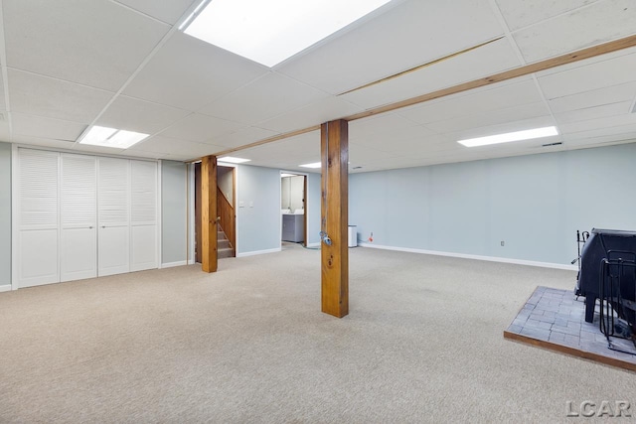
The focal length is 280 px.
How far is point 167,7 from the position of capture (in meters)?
1.35

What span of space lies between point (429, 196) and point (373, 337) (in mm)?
5258

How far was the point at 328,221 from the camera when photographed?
3199 mm

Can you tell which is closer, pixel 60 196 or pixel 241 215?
pixel 60 196

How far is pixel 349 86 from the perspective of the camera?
7.50 feet

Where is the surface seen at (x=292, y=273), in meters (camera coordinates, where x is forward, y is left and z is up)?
(5.15, 0.46, -1.12)

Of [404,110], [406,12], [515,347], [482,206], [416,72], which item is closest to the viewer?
[406,12]

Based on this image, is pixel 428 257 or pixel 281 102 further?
pixel 428 257

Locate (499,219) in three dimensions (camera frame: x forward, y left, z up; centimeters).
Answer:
(608, -389, -17)

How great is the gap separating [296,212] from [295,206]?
0.76 m

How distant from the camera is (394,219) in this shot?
781cm

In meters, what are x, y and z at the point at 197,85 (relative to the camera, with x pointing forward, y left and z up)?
(2.25, 0.96, 1.00)

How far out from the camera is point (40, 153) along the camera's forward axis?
4.42 m

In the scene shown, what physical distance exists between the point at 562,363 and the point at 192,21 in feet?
11.3

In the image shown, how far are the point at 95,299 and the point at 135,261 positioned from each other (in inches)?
67.7

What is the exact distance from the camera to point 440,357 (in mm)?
2289

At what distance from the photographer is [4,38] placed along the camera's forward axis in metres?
1.59

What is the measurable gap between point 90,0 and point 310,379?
8.13 feet

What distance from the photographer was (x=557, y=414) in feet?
5.50

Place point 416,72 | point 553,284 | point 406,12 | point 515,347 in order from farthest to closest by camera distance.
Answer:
point 553,284, point 515,347, point 416,72, point 406,12

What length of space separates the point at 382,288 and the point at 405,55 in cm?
324

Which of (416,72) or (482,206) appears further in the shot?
(482,206)

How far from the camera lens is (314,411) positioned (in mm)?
1698
